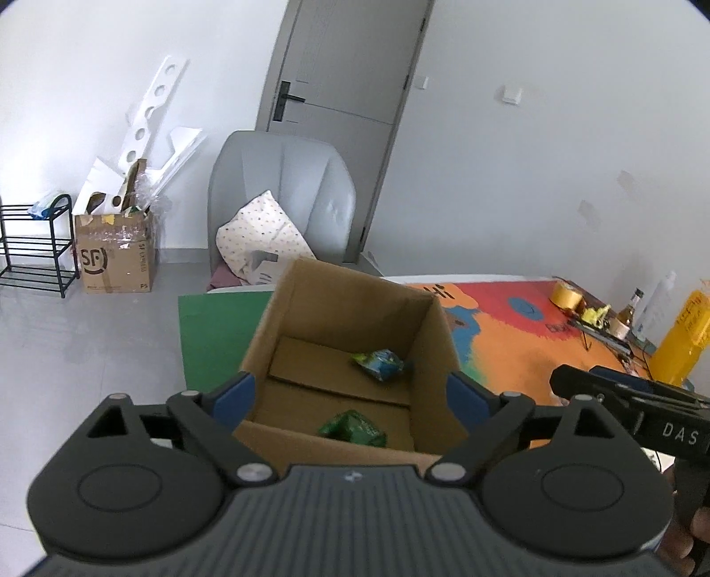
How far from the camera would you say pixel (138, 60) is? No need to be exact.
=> ~104cm
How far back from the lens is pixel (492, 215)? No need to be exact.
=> ~135cm
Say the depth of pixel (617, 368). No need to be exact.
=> ~52cm
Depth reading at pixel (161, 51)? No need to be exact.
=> ~107cm
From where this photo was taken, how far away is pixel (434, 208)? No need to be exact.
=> ~167cm
